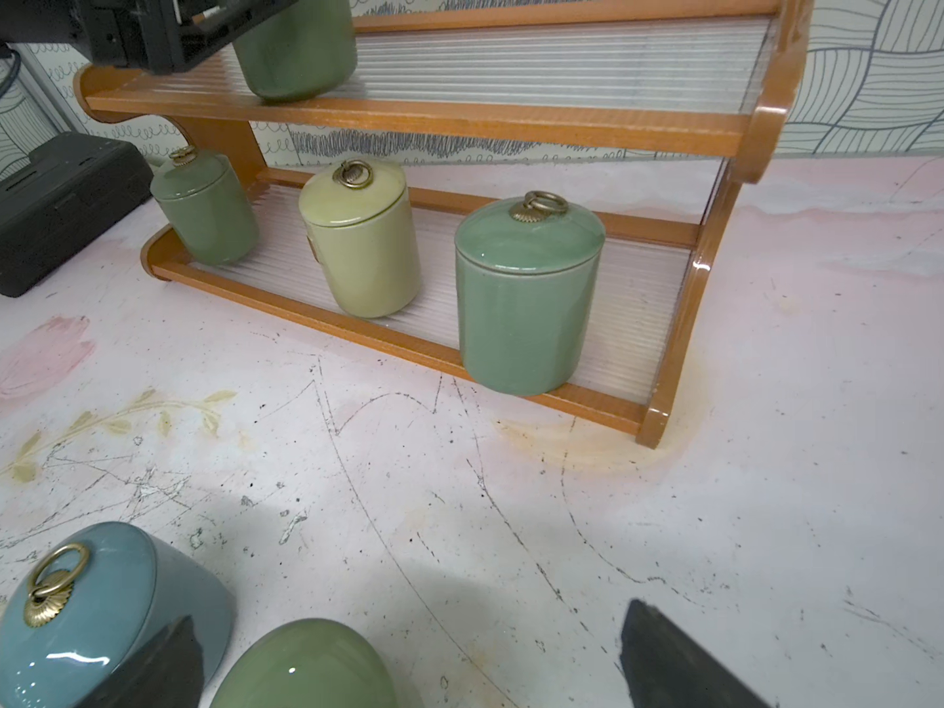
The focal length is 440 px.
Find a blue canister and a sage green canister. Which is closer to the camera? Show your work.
Blue canister: pixel (115, 583), depth ≈ 19.2 cm
Sage green canister: pixel (298, 53), depth ≈ 25.3 cm
Depths: 19.2 < 25.3
Closer: blue canister
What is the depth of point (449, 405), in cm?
31.5
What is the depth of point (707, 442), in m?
0.264
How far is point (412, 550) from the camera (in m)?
0.261
